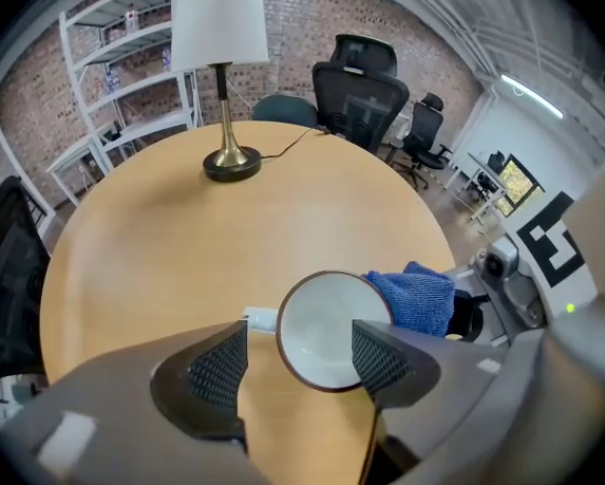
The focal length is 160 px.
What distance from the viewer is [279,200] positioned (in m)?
0.284

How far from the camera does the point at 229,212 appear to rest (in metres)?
0.252

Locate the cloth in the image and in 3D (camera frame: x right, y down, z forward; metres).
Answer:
[414,298], at (0.079, 0.039, 0.096)

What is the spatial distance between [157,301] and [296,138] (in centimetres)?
53.6

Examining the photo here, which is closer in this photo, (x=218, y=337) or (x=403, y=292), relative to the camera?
(x=218, y=337)

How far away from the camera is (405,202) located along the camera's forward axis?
0.346 m

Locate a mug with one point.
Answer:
[323, 330]

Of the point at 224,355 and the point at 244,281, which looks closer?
the point at 224,355

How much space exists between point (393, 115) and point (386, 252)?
79.5 centimetres

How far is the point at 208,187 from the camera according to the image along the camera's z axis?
0.925ft

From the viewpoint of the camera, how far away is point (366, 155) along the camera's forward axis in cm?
46.3

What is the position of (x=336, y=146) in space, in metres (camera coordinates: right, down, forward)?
(0.110, -0.311, 0.468)

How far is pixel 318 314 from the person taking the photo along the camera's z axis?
3.54 inches

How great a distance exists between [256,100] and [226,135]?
1.912m

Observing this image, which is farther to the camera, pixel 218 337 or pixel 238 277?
pixel 238 277

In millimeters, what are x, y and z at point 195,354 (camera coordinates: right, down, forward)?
(-40, 42, 45)

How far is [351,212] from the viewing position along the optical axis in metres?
0.292

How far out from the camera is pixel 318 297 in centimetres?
9.4

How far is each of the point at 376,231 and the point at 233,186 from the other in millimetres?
284
